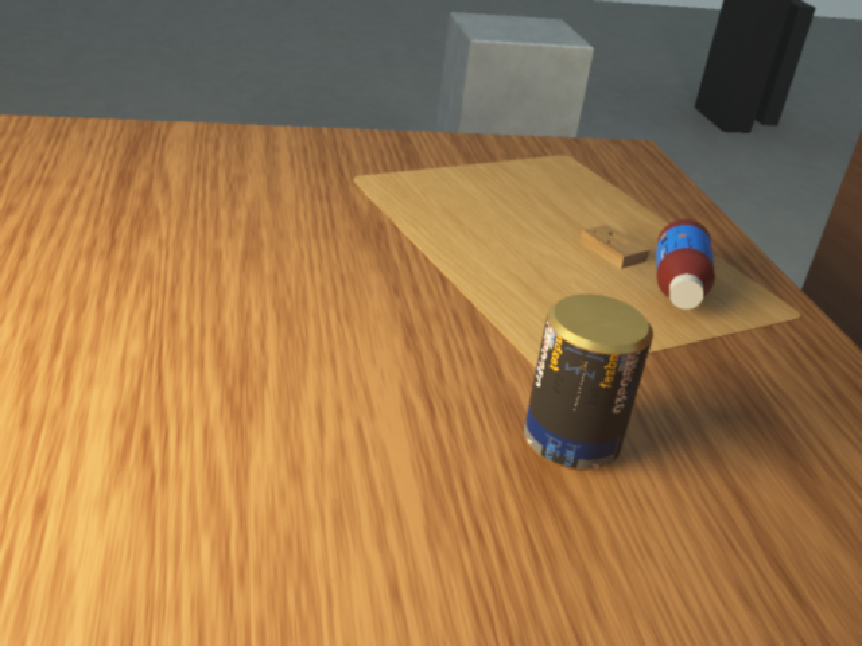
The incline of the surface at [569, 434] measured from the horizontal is 90°.
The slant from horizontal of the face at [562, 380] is 90°.
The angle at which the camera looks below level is 32°.
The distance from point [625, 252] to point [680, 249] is 3.0 inches.
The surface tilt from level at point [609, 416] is 90°.
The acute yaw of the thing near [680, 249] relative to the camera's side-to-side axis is 78°.
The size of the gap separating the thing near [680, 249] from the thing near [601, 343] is 7.5 inches.
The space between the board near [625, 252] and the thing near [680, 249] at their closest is 0.3 inches.
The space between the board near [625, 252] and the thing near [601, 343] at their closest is 10.2 inches.
